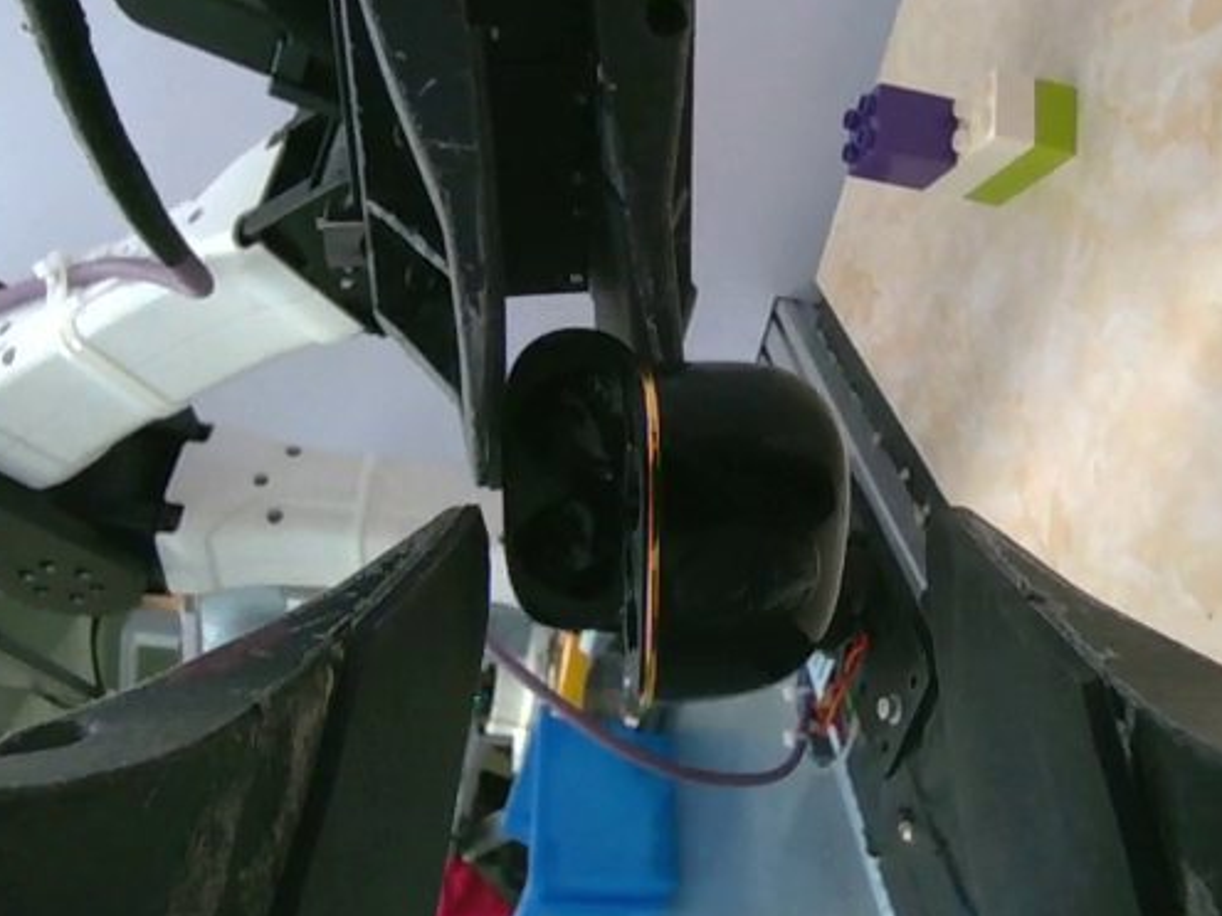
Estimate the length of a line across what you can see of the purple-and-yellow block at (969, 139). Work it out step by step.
Physical size ~ 9.7 cm
Endpoints: (847, 139), (1077, 139)
Size in the image = 1077 - 847 = 230 px
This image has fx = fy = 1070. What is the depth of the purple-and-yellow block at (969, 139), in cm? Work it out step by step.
Distance from the camera = focal length * physical size / size in the image = 1070 * 9.7 / 230 = 45.1 cm
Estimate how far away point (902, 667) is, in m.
0.502
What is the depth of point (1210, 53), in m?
0.370
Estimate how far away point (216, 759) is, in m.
0.069
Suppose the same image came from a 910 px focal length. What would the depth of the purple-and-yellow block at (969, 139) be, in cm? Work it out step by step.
Distance from the camera = focal length * physical size / size in the image = 910 * 9.7 / 230 = 38.4 cm
